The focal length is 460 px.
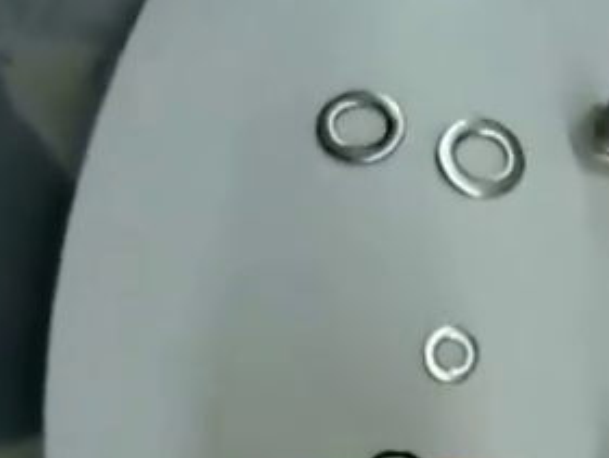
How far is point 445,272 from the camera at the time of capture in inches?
6.10

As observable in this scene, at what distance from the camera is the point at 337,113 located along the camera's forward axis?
0.609ft

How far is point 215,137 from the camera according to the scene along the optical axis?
0.191 m

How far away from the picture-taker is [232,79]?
203 mm

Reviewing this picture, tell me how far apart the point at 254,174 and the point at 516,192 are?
10.2cm

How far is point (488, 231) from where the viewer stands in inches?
6.22

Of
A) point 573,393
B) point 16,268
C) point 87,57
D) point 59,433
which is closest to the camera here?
point 573,393

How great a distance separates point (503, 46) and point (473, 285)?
0.385ft

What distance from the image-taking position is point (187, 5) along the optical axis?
0.232m

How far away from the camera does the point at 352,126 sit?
0.599 ft

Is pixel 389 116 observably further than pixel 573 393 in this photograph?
Yes

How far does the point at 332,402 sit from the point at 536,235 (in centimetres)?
9.5

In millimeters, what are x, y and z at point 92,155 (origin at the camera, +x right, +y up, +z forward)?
(-102, 36, 202)

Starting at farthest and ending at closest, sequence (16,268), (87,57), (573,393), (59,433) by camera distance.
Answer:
(87,57) → (16,268) → (59,433) → (573,393)

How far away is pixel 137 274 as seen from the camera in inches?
6.85

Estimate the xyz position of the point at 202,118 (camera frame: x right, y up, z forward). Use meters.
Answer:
(-0.046, 0.049, 0.197)

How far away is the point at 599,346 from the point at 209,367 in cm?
14.0

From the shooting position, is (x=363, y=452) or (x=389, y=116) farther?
(x=389, y=116)

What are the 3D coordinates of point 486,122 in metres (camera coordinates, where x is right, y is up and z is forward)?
(0.073, 0.045, 0.174)

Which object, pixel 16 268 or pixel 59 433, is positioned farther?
pixel 16 268

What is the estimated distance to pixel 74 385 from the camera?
16.2cm

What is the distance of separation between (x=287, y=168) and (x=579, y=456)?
153 mm

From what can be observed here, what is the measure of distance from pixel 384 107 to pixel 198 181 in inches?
3.21
